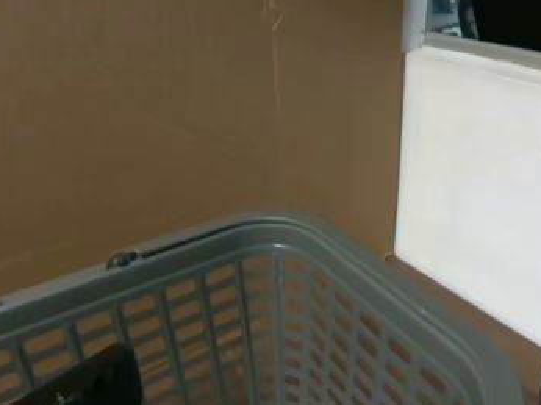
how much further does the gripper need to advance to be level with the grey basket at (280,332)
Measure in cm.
31.4
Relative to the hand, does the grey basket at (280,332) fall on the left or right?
left
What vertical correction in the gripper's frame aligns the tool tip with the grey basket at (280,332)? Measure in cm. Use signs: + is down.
26.8
